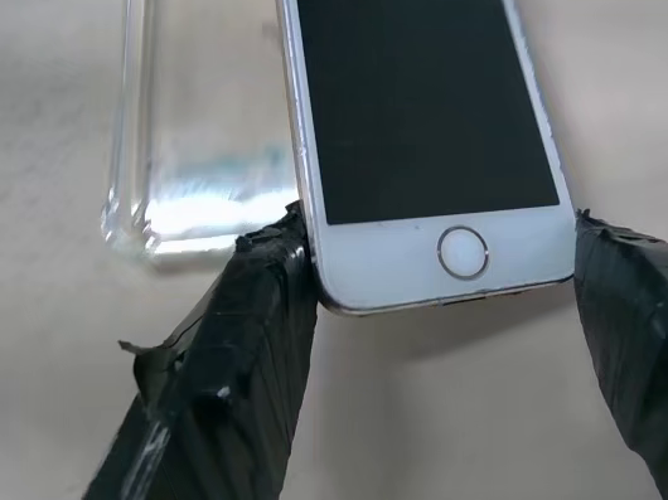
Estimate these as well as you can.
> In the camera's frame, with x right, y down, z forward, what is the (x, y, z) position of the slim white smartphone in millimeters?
[8, 0, 99]
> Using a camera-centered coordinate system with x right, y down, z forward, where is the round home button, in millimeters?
[13, 11, 96]
